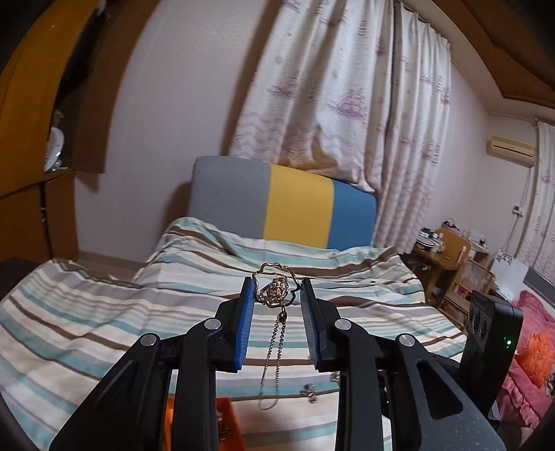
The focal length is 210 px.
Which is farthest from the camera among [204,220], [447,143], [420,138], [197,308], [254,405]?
[447,143]

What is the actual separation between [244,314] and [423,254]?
1.932m

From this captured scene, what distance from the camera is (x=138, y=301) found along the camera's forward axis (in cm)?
40.4

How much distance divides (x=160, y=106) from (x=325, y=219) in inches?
46.99

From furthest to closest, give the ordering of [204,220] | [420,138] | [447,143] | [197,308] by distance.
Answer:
[447,143]
[420,138]
[204,220]
[197,308]

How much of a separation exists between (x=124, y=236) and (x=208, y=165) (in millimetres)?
829

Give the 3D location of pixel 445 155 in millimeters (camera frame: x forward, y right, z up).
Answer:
(1580, 1720, 782)

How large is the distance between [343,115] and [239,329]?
1.299 metres

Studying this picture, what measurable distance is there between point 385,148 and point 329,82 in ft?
1.914

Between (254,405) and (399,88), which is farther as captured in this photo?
(399,88)

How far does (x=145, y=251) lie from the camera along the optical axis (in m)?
1.262

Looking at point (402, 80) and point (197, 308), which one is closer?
point (197, 308)

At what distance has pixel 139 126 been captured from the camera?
97.9 cm

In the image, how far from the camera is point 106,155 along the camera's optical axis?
0.892m

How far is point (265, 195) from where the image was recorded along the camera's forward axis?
1.043 m

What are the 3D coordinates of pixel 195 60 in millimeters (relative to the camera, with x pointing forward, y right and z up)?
(905, -492, 1032)

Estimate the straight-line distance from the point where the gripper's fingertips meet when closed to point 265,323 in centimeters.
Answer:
40.8

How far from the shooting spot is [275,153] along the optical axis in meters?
1.182

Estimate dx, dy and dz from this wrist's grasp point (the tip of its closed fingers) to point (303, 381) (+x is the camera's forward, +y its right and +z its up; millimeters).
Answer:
(220, 52, -263)

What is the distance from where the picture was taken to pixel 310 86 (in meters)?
1.014

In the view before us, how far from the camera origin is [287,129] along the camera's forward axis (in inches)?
44.76

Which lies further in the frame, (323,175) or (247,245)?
(323,175)

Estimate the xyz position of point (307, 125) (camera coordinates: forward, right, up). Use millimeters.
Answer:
(1071, 168, 593)

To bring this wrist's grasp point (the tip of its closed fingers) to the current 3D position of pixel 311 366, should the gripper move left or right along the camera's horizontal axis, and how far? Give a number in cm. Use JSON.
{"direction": "right", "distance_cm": 7.3}

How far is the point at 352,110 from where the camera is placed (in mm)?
1067

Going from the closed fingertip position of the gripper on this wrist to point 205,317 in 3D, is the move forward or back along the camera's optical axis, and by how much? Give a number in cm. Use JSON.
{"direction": "forward", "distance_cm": 32.2}

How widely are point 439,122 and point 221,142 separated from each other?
1.753 m
